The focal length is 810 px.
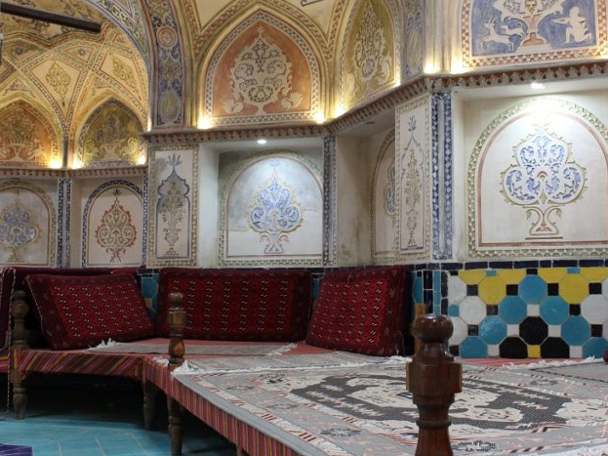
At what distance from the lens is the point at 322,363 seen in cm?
612

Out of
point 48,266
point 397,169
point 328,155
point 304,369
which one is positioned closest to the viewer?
point 304,369

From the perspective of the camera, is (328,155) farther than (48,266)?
No

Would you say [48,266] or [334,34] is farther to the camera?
[48,266]

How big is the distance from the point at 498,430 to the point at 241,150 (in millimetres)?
6275

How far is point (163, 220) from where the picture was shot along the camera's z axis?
8944mm

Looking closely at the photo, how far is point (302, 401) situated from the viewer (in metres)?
4.31

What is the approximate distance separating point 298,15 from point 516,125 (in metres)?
3.03

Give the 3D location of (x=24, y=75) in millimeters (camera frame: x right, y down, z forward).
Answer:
(-4123, -2266, 12330)

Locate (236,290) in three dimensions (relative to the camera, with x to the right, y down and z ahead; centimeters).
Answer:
(-68, 64, 842)

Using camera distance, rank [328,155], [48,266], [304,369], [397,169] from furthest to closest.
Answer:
[48,266], [328,155], [397,169], [304,369]

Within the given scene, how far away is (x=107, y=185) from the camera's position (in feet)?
41.2

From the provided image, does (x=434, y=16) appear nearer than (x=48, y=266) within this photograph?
Yes

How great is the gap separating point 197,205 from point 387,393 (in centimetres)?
473

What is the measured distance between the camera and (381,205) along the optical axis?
8256 millimetres

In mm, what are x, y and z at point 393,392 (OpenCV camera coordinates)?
(510, 928, 4572)

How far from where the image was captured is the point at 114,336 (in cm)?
787

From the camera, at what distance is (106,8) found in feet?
29.8

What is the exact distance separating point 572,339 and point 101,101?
28.5 ft

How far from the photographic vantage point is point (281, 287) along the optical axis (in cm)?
831

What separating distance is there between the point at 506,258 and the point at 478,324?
0.59 meters

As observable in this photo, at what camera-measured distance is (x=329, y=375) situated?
17.9 feet

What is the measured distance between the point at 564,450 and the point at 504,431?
442mm
